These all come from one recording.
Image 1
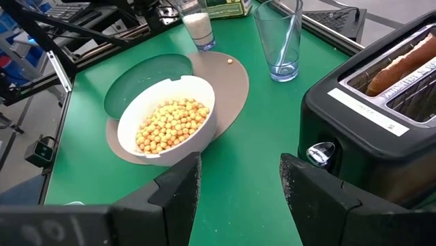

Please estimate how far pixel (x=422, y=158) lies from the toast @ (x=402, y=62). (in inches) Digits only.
4.4
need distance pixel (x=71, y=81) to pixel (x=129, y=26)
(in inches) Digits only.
19.2
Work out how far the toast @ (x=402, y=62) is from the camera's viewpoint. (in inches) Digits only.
8.9
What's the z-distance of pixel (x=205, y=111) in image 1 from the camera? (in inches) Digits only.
16.7
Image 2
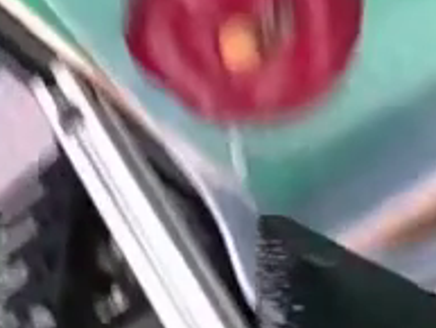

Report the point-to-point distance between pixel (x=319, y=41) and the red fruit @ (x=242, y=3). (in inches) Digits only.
0.8
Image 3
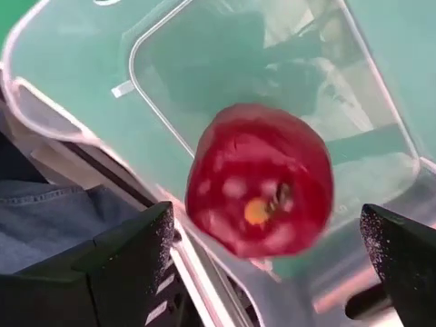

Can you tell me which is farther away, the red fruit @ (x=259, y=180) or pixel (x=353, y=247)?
pixel (x=353, y=247)
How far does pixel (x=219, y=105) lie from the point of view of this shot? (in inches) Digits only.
7.0
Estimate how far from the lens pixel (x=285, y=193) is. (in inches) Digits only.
4.2
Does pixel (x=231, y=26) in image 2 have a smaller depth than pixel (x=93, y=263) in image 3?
no
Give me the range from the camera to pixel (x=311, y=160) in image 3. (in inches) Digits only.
4.3
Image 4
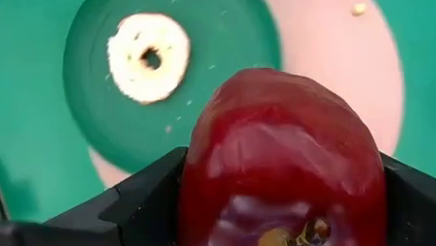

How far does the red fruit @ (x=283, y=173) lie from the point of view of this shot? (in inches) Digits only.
2.8
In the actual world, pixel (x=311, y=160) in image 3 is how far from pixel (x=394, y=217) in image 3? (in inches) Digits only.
1.4
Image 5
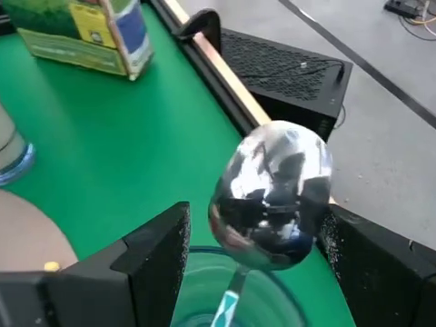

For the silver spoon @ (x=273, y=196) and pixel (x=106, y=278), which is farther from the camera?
silver spoon @ (x=273, y=196)
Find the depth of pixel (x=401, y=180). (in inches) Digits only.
49.9
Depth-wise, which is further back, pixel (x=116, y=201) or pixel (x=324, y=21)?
pixel (x=324, y=21)
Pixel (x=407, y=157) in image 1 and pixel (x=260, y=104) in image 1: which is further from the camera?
pixel (x=260, y=104) in image 1
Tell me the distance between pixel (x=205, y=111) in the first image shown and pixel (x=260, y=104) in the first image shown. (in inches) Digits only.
4.7
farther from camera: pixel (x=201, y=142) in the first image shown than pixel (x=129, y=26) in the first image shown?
no
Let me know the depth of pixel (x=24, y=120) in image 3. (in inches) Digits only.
7.6
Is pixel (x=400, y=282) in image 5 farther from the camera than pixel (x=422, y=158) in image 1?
no
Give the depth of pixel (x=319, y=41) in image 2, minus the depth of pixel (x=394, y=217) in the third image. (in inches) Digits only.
3.9
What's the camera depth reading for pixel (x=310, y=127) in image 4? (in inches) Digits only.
2.9
